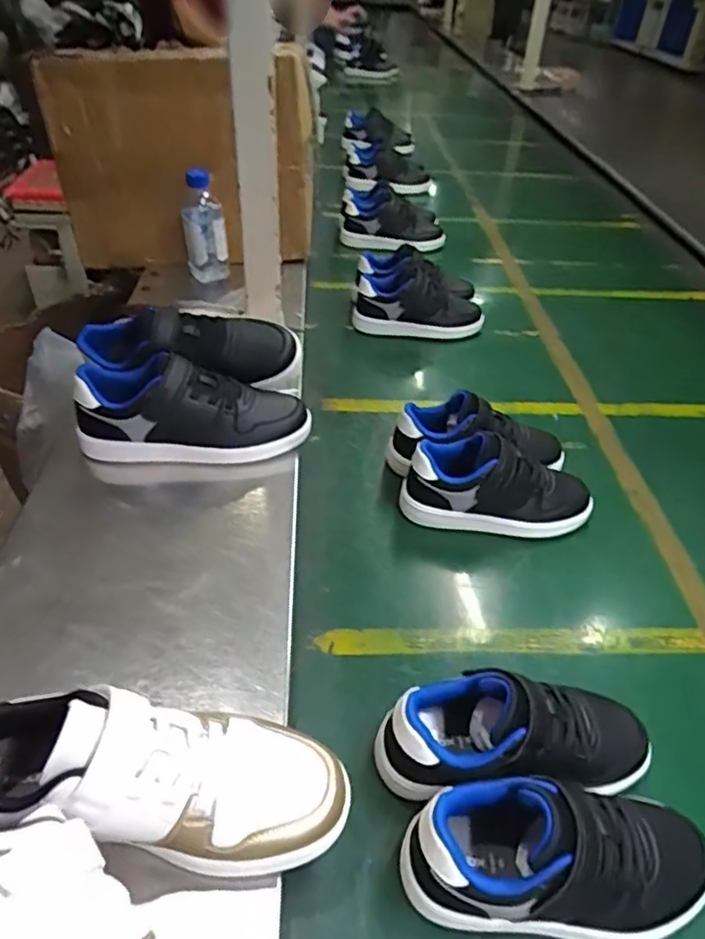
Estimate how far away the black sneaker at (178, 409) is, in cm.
64.7
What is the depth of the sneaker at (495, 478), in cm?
62.8
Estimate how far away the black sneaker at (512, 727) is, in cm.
43.6
